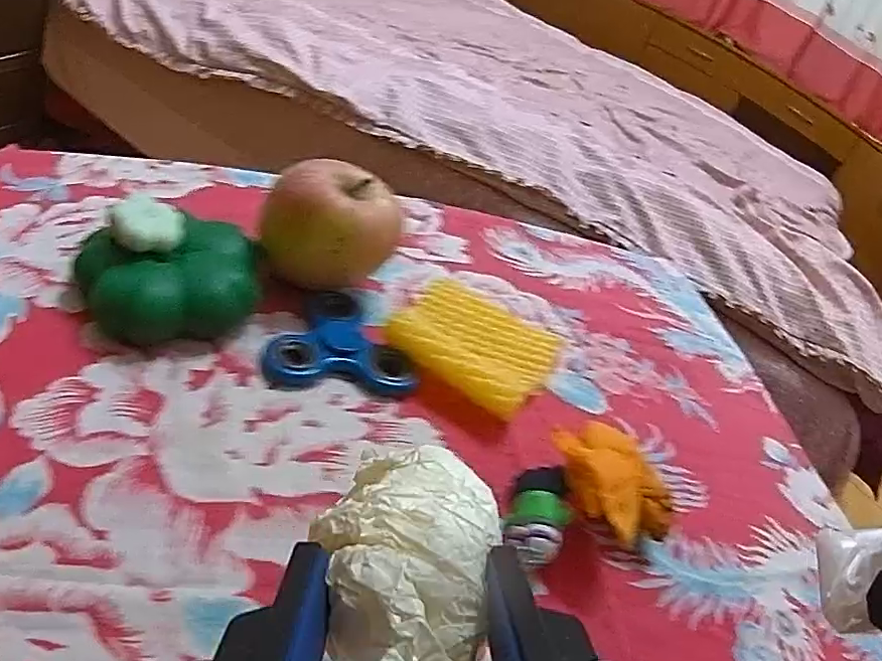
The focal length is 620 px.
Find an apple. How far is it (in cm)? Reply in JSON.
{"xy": [329, 219], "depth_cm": 28.0}
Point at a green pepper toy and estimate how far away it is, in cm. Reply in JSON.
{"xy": [163, 277], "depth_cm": 25.3}
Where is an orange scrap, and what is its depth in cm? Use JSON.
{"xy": [612, 482], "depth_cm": 23.1}
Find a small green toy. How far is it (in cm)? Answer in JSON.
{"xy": [537, 512], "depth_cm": 23.6}
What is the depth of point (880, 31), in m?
1.99
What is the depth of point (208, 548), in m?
0.20
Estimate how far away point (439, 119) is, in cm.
84.0
